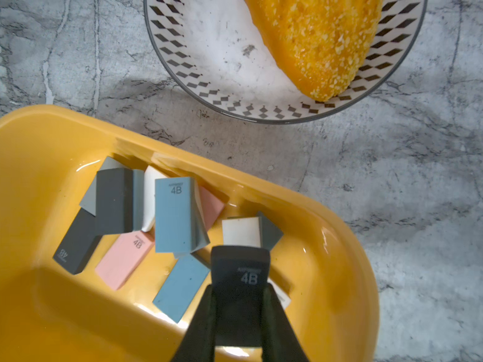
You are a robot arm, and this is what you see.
With only rightward moves allowed in the camera's view, which of the black eraser @ (239, 263) or the dark grey eraser @ (79, 241) should be moved to close the gap between them? Format: JSON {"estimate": "the dark grey eraser"}
Reading the picture like a line of English text, which of the dark grey eraser @ (79, 241) or the blue eraser @ (186, 277) would you reach first? Format: JSON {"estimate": "the dark grey eraser"}
Ranking the objects by how close they appear to the image's bottom edge, closest first, does the white eraser @ (149, 213) rank above the blue eraser @ (186, 277)? Format: JSON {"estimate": "no"}
Making a two-panel strip of the white eraser @ (149, 213) and the black eraser @ (239, 263) arranged as they are in the photo, which panel goes on the left, the black eraser @ (239, 263) or the white eraser @ (149, 213)? Format: JSON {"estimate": "the white eraser"}
